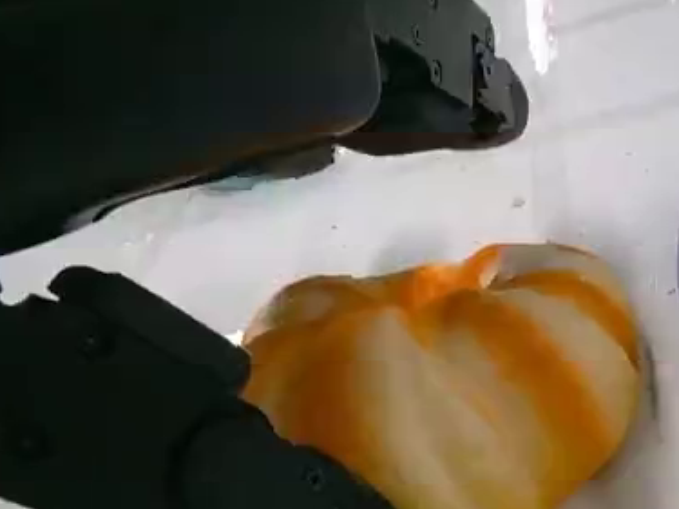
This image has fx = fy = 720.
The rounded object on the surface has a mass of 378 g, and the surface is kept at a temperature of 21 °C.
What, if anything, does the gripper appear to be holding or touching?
Possibly touching the rounded striped object
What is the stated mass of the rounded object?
The stated mass of the rounded object is 378 g.
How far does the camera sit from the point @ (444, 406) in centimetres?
13.4 cm
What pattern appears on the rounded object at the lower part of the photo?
Orange and cream stripes
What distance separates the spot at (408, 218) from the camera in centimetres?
26.9 cm
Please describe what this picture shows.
A dark gripper is positioned beside a rounded, orange and cream object resting on a white surface.
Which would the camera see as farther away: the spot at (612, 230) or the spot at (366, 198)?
The spot at (366, 198)
